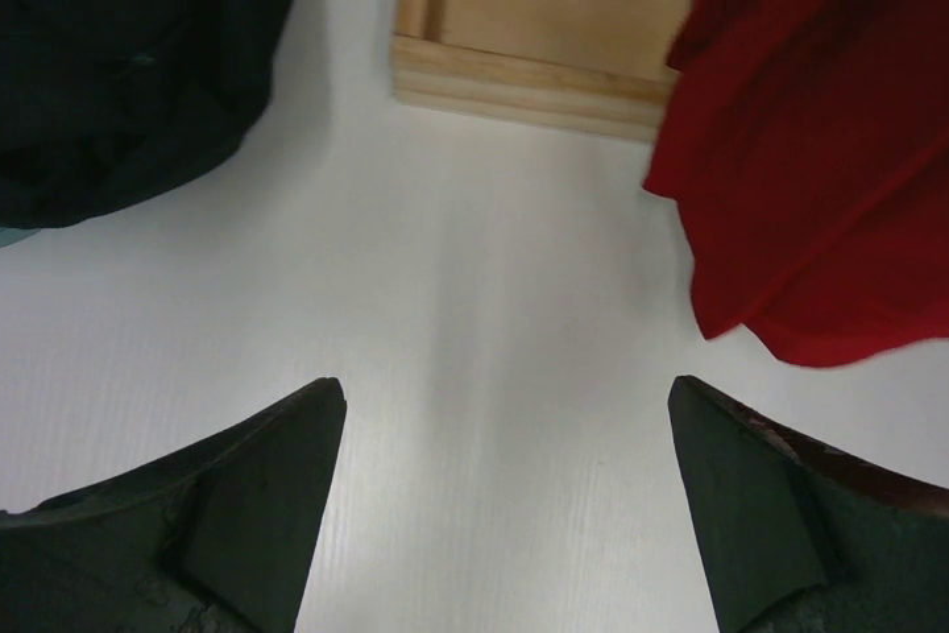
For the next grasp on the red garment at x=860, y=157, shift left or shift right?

right

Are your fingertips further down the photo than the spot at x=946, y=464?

no

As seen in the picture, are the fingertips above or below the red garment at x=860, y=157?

below

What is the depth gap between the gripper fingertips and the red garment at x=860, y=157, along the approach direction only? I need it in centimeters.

8.4 centimeters

